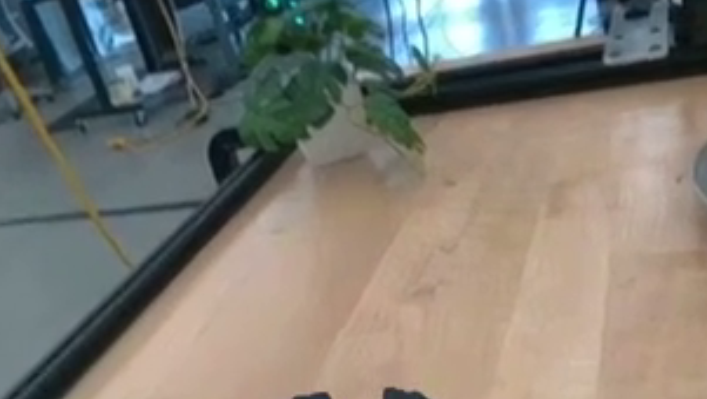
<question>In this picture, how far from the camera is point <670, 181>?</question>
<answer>I'd say 0.530 m.</answer>
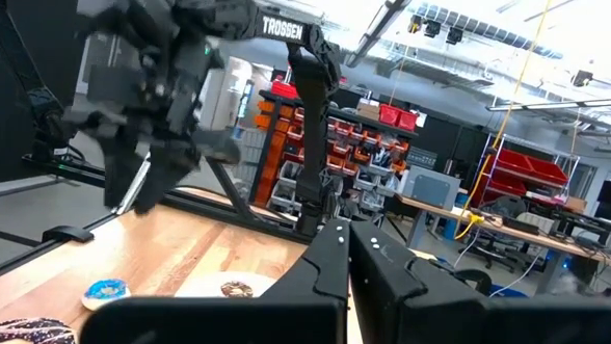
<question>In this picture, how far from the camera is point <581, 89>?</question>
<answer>I'd say 4.183 m.</answer>
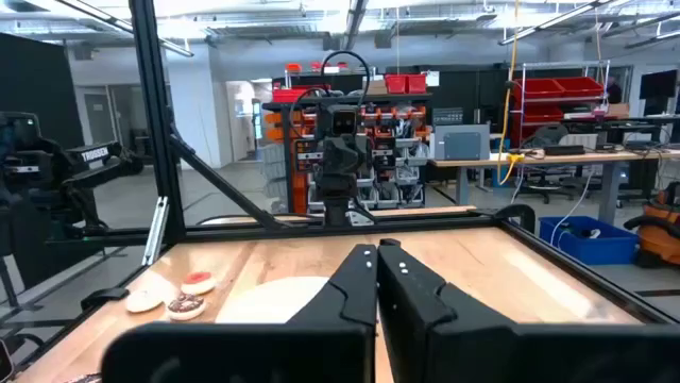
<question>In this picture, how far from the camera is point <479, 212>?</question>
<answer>I'd say 0.819 m.</answer>
